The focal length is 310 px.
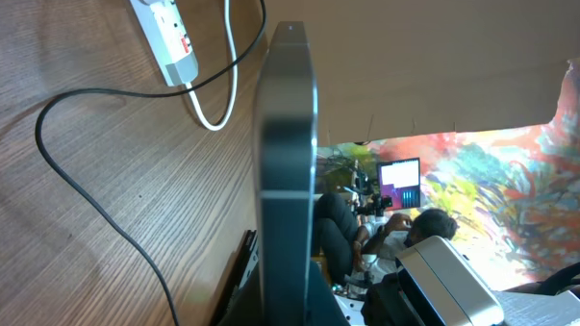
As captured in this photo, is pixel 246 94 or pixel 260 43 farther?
pixel 260 43

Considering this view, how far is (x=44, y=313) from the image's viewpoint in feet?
0.828

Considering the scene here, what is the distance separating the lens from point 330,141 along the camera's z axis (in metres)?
0.878

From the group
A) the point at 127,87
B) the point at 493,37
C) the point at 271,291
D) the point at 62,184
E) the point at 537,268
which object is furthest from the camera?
the point at 537,268

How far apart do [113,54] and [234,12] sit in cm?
34.4

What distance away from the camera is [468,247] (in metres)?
2.673

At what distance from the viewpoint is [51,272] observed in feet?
0.851

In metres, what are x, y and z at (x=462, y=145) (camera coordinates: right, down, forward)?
(1.296, -0.130, 2.341)

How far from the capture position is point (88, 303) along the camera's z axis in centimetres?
28.9

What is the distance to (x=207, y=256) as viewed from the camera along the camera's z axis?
18.75 inches

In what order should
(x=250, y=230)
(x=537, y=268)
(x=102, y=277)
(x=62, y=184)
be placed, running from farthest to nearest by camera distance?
(x=537, y=268) > (x=250, y=230) > (x=102, y=277) > (x=62, y=184)

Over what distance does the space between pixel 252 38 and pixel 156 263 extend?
51.1 cm

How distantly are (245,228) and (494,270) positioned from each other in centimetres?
295.4

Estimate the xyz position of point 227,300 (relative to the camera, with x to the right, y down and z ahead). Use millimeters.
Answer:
(-105, 230, 518)

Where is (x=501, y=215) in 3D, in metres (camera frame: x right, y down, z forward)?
(1.718, 0.430, 2.513)

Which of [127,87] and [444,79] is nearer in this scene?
[127,87]

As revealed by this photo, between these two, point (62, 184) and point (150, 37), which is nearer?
point (62, 184)

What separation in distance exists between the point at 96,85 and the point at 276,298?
0.333 meters

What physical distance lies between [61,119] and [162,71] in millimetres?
156

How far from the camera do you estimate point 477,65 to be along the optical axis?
27.87 inches

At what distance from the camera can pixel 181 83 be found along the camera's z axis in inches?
16.14

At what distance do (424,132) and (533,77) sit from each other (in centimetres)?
25.6

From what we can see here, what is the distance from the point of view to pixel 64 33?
11.14 inches
